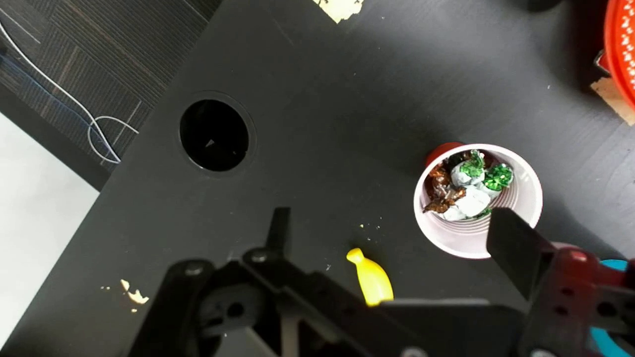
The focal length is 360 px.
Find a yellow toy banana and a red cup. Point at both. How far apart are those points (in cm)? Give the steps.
Yellow toy banana: at (370, 280), depth: about 36.6 cm
Red cup: at (464, 241), depth: about 26.5 cm
Offset in the image plane: about 7.9 cm
Depth offset = 36.6 - 26.5 = 10.1 cm
Total distance = sqrt(offset in the image plane^2 + depth offset^2) = sqrt(7.9^2 + 10.1^2) = 12.8 cm
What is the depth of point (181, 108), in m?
0.352
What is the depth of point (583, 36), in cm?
28.3
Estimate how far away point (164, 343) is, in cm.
8.0
